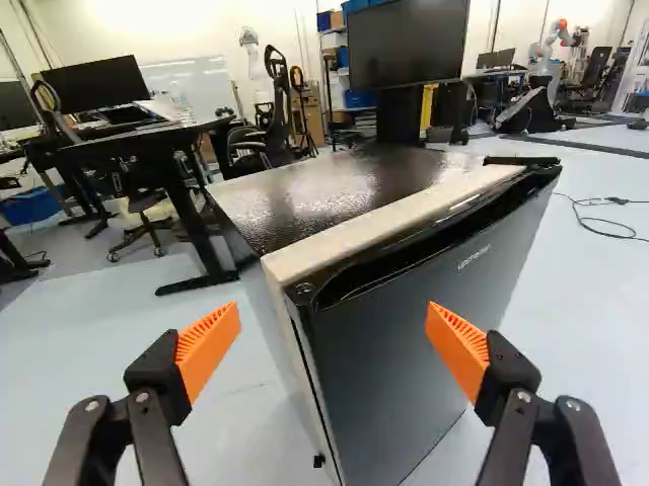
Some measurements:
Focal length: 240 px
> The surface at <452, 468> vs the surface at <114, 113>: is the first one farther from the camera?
No.
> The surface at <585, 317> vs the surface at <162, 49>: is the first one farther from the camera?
No.
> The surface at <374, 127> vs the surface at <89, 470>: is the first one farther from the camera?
Yes.
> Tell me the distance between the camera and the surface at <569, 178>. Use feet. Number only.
7.9
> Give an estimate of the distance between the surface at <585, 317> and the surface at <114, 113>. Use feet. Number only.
10.1
